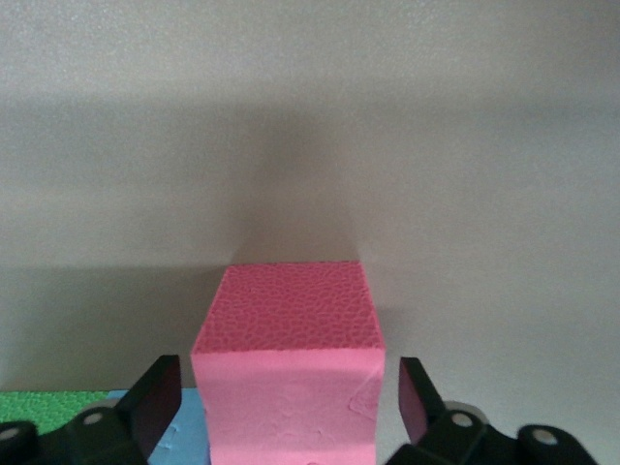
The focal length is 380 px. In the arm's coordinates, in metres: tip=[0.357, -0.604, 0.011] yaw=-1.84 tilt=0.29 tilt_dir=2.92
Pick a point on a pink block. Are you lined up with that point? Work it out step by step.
Pink block: at (290, 373)
Going straight down, the gripper lands at: (291, 348)
Error right in the picture ≈ 0.004 m
Error up in the picture ≈ 0.038 m (as if seen from straight overhead; perspective puts the point's pixel below the landing spot)
Picture right, in the arm's axes = (cos(yaw), sin(yaw)) = (cos(-1.84), sin(-1.84)) = (-0.266, -0.964)
Picture up, in the arm's axes = (-sin(yaw), cos(yaw)) = (0.964, -0.266)
Move = error right × picture right + error up × picture up = 0.004 × (-0.266, -0.964) + 0.038 × (0.964, -0.266) = (0.036, -0.014) m
Goal = tip + move = (0.357, -0.604) + (0.036, -0.014) = (0.393, -0.618) m
Length of the move = √(0.036² + (-0.014)²) = 0.039 m
Lined up (within 0.02 m)? 0.039 ≥ 0.02, so no
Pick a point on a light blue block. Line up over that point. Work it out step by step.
Light blue block: at (189, 442)
Going straight down, the gripper lands at: (291, 348)
Error right in the picture ≈ -0.045 m
Error up in the picture ≈ -0.027 m
Picture right, in the arm's axes = (cos(yaw), sin(yaw)) = (cos(-1.84), sin(-1.84)) = (-0.266, -0.964)
Picture up, in the arm's axes = (-sin(yaw), cos(yaw)) = (0.964, -0.266)
Move = error right × picture right + error up × picture up = -0.045 × (-0.266, -0.964) + (-0.027) × (0.964, -0.266) = (-0.014, 0.051) m
Goal = tip + move = (0.357, -0.604) + (-0.014, 0.051) = (0.343, -0.553) m
Length of the move = √((-0.014)² + 0.051²) = 0.053 m
Already lined up (within 0.02 m)? 0.053 ≥ 0.02, so no
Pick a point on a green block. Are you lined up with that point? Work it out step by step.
Green block: at (48, 405)
Going straight down, the gripper lands at: (291, 348)
Error right in the picture ≈ -0.121 m
Error up in the picture ≈ -0.026 m
Picture right, in the arm's axes = (cos(yaw), sin(yaw)) = (cos(-1.84), sin(-1.84)) = (-0.266, -0.964)
Picture up, in the arm's axes = (-sin(yaw), cos(yaw)) = (0.964, -0.266)
Move = error right × picture right + error up × picture up = -0.121 × (-0.266, -0.964) + (-0.026) × (0.964, -0.266) = (0.007, 0.124) m
Goal = tip + move = (0.357, -0.604) + (0.007, 0.124) = (0.364, -0.480) m
Length of the move = √(0.007² + 0.124²) = 0.124 m
Lined up (within 0.02 m)? 0.124 ≥ 0.02, so no
